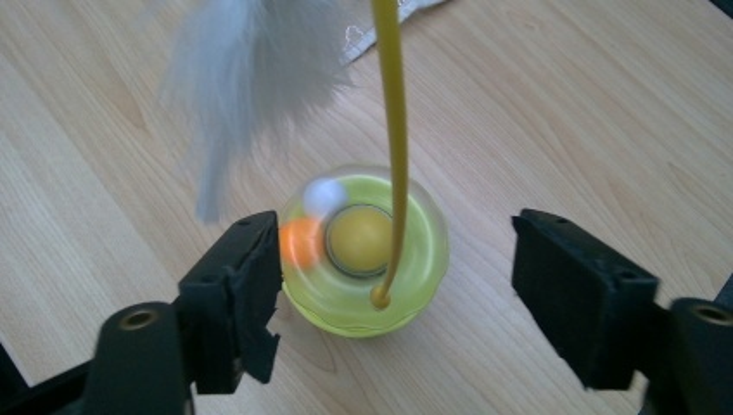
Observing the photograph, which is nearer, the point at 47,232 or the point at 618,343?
the point at 618,343

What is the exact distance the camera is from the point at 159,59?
0.851 feet

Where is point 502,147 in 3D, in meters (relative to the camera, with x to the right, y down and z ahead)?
(0.100, -0.044, 0.275)

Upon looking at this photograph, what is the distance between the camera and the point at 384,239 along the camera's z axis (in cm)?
17.1

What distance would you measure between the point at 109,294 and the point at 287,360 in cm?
10.6

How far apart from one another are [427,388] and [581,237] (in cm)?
16.9

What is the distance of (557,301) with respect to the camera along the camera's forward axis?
8.1 centimetres

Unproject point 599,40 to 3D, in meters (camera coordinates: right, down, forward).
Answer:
(0.203, -0.145, 0.325)

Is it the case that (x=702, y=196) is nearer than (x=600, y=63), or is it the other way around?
(x=702, y=196)

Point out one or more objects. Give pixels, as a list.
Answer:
- thin yellow wand (393, 130)
- grey feather (251, 78)

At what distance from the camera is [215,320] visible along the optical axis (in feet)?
0.22

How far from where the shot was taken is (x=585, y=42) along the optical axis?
322mm

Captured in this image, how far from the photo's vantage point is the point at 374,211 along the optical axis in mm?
178

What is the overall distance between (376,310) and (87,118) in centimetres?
22.0

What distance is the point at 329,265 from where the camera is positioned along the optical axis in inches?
6.86

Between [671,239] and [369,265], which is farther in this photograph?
[671,239]

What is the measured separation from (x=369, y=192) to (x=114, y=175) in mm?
163

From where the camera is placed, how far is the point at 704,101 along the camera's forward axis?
1.044 feet
